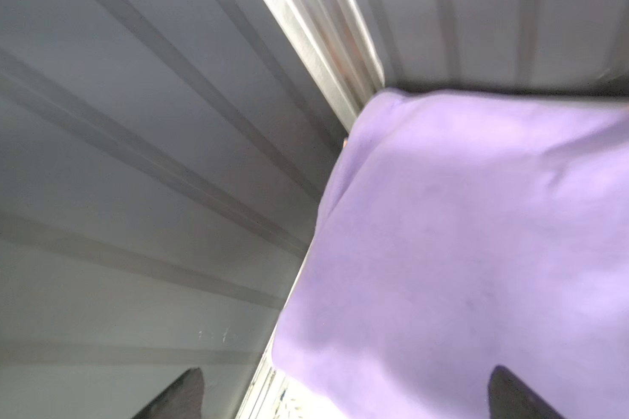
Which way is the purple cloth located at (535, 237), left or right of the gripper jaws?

Confirmed: right.

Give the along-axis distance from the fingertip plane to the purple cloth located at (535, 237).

0.063 m in the pointing direction.

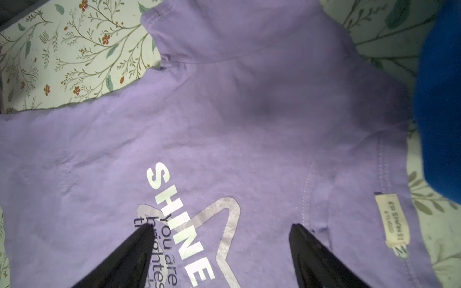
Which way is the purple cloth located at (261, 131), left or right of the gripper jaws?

Confirmed: right.

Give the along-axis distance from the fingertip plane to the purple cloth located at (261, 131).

0.096 m in the pointing direction.

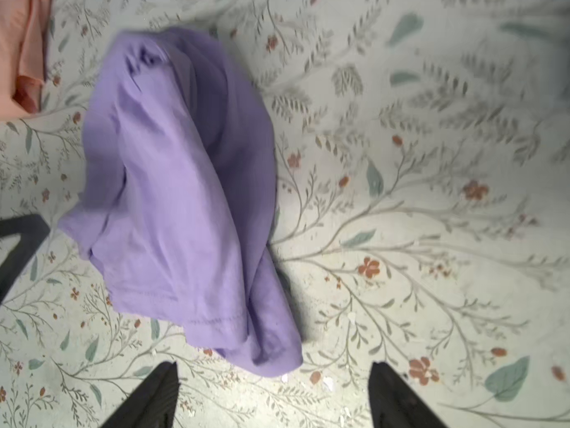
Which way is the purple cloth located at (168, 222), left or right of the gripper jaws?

Confirmed: left.

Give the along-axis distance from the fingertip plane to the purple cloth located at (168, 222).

0.120 m in the pointing direction.

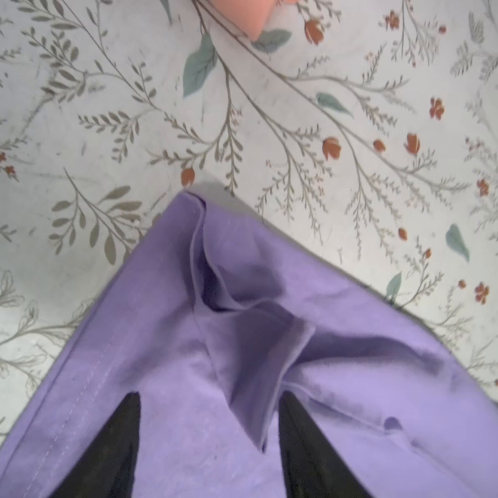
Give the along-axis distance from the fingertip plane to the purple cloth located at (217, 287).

0.067 m in the pointing direction.

